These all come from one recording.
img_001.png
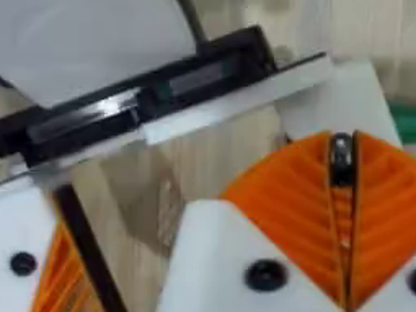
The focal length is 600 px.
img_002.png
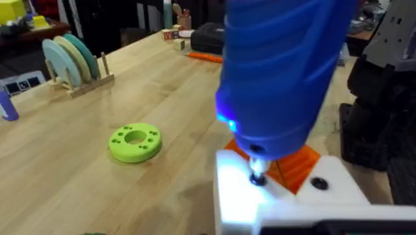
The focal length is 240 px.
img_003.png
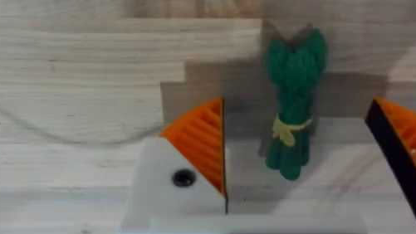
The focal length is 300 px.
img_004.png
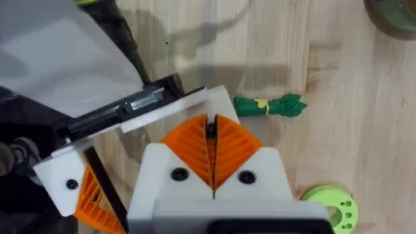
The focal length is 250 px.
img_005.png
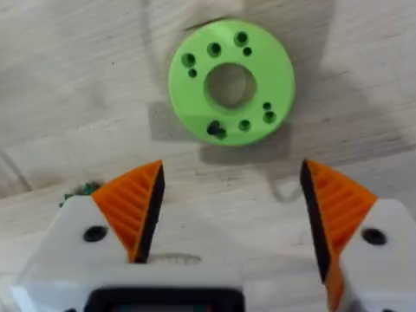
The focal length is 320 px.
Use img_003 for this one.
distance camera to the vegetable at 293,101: 18 centimetres
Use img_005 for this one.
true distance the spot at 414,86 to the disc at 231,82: 13 centimetres
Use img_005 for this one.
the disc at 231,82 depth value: 23 centimetres
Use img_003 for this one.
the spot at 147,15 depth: 18 centimetres
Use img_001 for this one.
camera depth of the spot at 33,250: 25 centimetres
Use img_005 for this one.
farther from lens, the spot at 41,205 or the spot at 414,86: the spot at 41,205
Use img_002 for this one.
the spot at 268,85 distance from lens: 8 centimetres
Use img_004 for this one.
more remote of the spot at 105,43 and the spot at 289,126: the spot at 289,126
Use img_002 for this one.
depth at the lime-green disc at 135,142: 43 centimetres
